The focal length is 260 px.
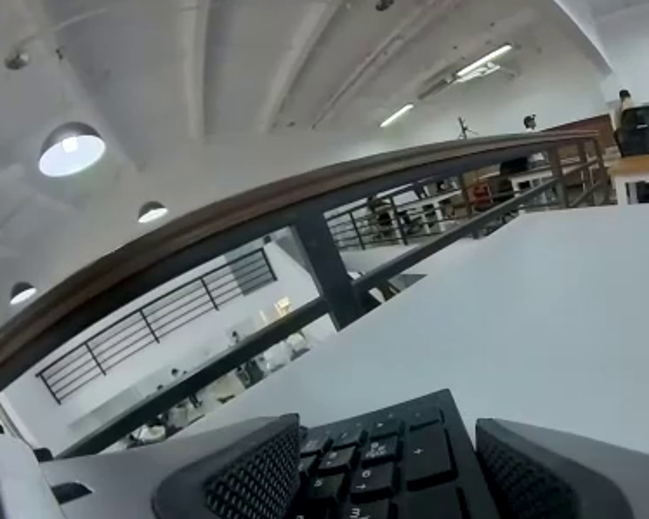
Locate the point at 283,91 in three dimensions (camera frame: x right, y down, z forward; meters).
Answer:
(-0.740, -2.693, 3.980)

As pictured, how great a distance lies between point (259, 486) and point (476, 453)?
2.92 inches

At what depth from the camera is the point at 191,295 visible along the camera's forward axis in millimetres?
4639

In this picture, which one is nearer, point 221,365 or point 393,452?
point 393,452

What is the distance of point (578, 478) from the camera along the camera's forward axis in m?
0.027

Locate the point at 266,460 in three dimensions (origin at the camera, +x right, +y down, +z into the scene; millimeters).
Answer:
(-21, 61, 69)

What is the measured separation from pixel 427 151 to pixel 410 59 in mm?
4679

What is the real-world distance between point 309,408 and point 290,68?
14.407ft

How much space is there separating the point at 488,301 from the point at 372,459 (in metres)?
0.232

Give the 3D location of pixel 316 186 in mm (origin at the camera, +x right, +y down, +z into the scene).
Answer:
(-16, -127, 459)

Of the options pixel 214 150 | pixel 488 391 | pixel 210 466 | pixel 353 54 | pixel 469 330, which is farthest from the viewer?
pixel 214 150

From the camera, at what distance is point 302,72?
148.93 inches

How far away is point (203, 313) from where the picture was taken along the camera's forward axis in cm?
463.7

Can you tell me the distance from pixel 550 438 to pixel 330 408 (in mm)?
184

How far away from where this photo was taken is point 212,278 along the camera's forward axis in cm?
485.1

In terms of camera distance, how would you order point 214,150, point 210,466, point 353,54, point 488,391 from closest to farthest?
1. point 210,466
2. point 488,391
3. point 353,54
4. point 214,150

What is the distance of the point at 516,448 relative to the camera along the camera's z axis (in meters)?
0.047

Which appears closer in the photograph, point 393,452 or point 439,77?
point 393,452

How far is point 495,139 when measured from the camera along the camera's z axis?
66.2 centimetres

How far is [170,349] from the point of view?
4357mm

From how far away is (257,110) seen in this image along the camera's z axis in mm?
4582

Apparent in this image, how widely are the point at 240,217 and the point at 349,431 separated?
0.369 m

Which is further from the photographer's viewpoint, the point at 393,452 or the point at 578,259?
the point at 578,259
